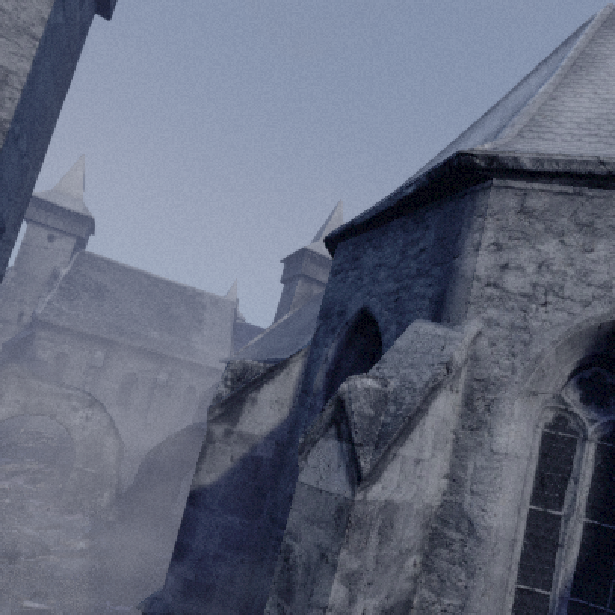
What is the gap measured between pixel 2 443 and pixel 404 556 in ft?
83.0

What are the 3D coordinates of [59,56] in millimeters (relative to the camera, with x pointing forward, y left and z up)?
(11766, 5282, 5307)

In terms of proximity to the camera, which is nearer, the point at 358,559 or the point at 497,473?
the point at 358,559

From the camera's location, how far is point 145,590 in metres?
10.8

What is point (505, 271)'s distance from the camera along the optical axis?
4.01m

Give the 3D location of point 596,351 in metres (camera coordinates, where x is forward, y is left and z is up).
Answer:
(3.90, -2.46, -0.38)

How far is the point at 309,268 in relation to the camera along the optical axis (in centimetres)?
3141

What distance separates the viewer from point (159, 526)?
1627cm

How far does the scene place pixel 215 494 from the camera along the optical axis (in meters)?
6.07

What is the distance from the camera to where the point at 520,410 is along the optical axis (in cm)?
373

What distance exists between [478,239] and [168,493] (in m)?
15.5

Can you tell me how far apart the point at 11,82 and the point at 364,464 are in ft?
33.7

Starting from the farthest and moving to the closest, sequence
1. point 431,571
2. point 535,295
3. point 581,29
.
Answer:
point 581,29
point 535,295
point 431,571

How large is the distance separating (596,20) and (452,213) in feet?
16.6

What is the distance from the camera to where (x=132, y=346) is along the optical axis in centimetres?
3563

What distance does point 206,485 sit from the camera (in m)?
6.11

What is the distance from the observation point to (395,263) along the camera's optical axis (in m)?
5.21

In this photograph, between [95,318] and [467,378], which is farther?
[95,318]

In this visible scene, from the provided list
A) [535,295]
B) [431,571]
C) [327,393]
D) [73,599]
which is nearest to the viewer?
[431,571]

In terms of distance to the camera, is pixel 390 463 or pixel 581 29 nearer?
pixel 390 463

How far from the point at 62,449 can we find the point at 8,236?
54.0 ft

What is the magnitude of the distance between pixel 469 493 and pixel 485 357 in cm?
111

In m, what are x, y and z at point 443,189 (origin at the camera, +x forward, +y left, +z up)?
(4.72, -1.33, 1.10)
